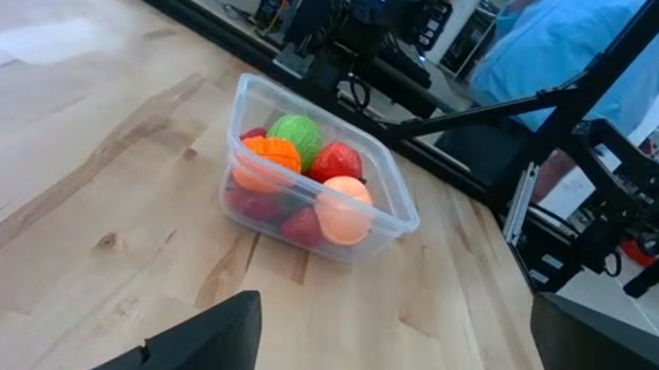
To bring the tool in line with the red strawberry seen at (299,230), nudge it left.
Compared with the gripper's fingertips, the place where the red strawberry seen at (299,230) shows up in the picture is higher.
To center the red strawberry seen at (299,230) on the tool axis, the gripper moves 5.7 centimetres left and 5.7 centimetres down.
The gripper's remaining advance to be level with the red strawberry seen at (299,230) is 22.1 centimetres.
